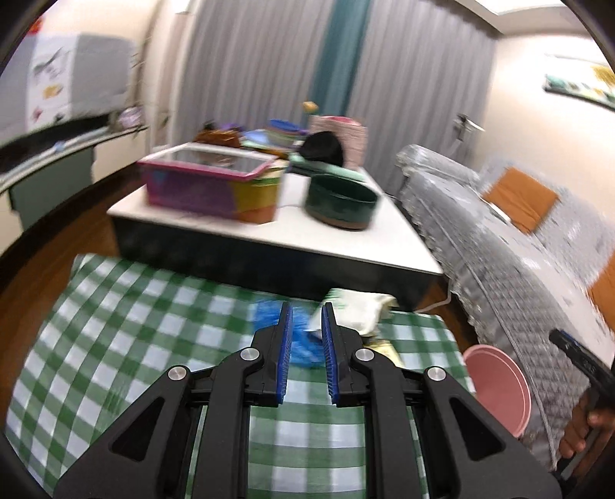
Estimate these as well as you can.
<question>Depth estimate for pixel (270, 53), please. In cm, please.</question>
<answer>148.7 centimetres</answer>
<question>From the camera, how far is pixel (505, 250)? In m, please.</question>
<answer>0.653 metres</answer>
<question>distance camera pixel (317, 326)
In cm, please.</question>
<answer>31.1 centimetres</answer>
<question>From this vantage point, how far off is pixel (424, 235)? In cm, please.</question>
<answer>126.9 centimetres</answer>
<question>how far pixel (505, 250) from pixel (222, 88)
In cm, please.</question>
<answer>229.1 centimetres</answer>
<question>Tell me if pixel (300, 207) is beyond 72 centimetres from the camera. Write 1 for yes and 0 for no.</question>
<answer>0</answer>
